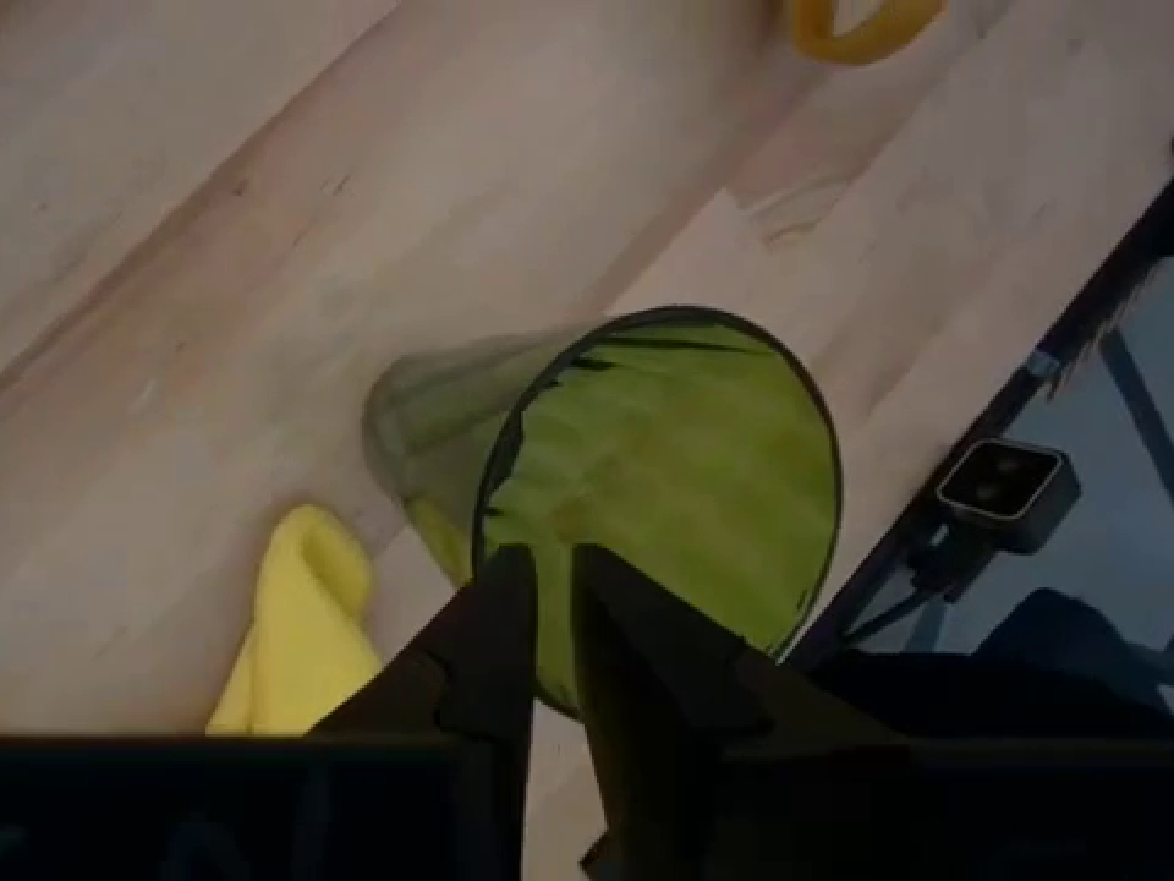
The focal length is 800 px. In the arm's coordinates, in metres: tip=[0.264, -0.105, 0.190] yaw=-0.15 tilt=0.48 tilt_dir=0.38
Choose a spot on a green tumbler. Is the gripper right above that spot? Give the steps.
Green tumbler: pixel (629, 436)
Where the gripper would land: (290, 446)
Offset right in the image ≈ 0.071 m
Offset up in the image ≈ 0.010 m
Image right, in the arm's axes = (cos(yaw), sin(yaw)) = (cos(-0.15), sin(-0.15)) = (0.989, -0.149)
Image up, in the arm's axes = (-sin(yaw), cos(yaw)) = (0.149, 0.989)
Move = offset right × image right + offset up × image up = 0.071 × (0.989, -0.149) + 0.010 × (0.149, 0.989) = (0.072, -0.001) m
Goal = tip + move = (0.264, -0.105) + (0.072, -0.001) = (0.336, -0.106) m
Length of the move = √(0.072² + (-0.001)²) = 0.072 m
Lined up (within 0.02 m)? 0.072 ≥ 0.02, so no
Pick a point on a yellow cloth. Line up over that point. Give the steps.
Yellow cloth: pixel (309, 661)
Where the gripper would land: (290, 446)
Offset right in the image ≈ -0.001 m
Offset up in the image ≈ -0.073 m
Image right, in the arm's axes = (cos(yaw), sin(yaw)) = (cos(-0.15), sin(-0.15)) = (0.989, -0.149)
Image up, in the arm's axes = (-sin(yaw), cos(yaw)) = (0.149, 0.989)
Move = offset right × image right + offset up × image up = -0.001 × (0.989, -0.149) + (-0.073) × (0.149, 0.989) = (-0.012, -0.072) m
Goal = tip + move = (0.264, -0.105) + (-0.012, -0.072) = (0.252, -0.177) m
Length of the move = √((-0.012)² + (-0.072)²) = 0.073 m
Lined up already (within 0.02 m)? 0.073 ≥ 0.02, so no
